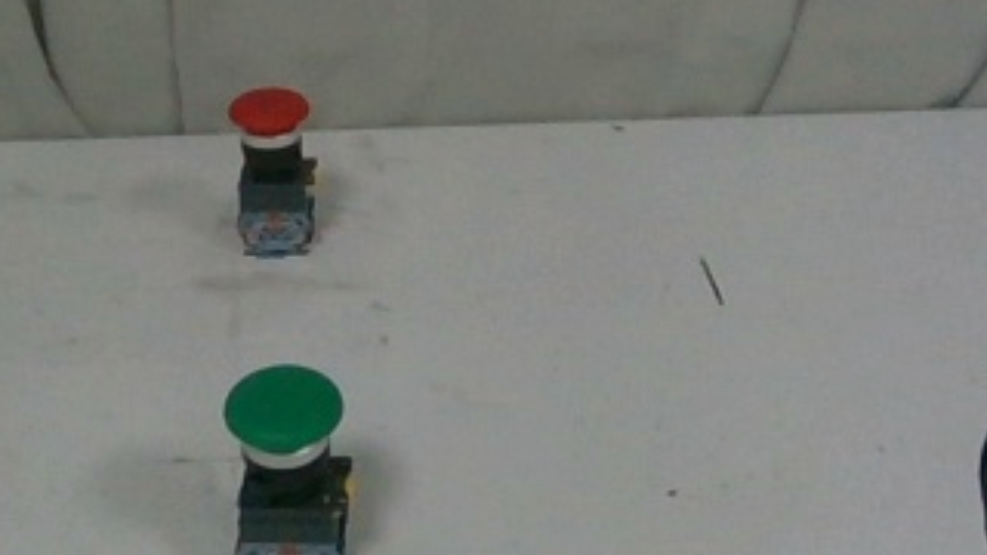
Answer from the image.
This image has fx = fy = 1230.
the green-capped button at column 282, row 408 span across (metres): 0.036
the red-capped button at column 266, row 109 z-depth (metres): 0.580
the green-capped button at column 282, row 408 depth (metres): 0.392
